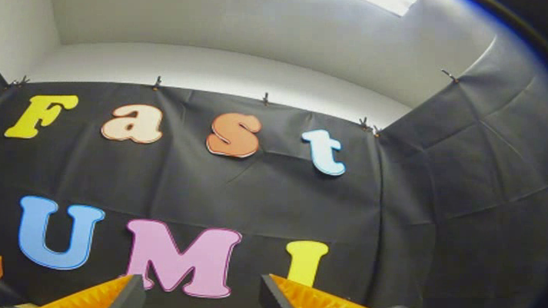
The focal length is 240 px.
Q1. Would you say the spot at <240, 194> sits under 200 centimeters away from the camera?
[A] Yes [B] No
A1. A

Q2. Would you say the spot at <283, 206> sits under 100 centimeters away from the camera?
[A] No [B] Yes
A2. B

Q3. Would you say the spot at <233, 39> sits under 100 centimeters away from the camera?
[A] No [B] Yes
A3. A

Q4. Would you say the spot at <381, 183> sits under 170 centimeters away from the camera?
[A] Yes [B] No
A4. A

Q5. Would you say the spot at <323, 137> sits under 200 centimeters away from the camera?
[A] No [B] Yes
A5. B

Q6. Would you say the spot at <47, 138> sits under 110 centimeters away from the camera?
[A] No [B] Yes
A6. B

